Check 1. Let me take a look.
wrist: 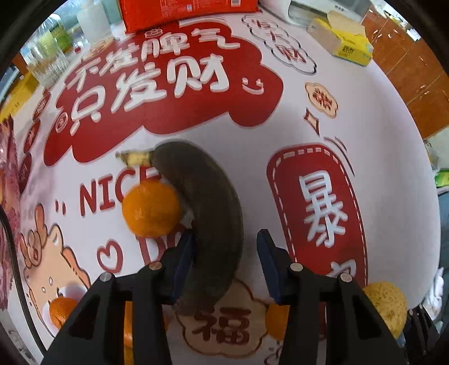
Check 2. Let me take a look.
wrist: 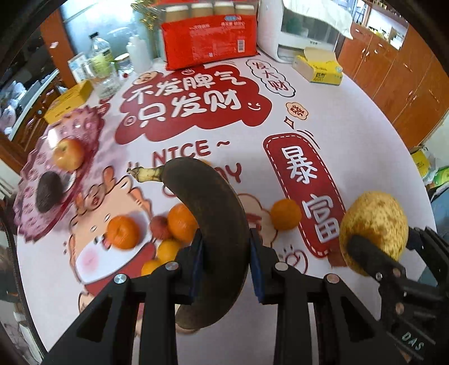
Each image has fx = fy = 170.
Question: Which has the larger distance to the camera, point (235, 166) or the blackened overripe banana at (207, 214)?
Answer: Point (235, 166).

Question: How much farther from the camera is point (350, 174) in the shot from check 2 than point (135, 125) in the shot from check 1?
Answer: 0.105 m.

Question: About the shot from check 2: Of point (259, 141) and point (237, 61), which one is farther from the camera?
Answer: Point (237, 61).

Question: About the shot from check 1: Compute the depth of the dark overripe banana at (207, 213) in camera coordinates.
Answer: 0.106 m.

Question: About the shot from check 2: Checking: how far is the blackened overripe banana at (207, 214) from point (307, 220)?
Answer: 0.168 m.

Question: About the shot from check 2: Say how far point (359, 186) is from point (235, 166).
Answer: 0.231 m.

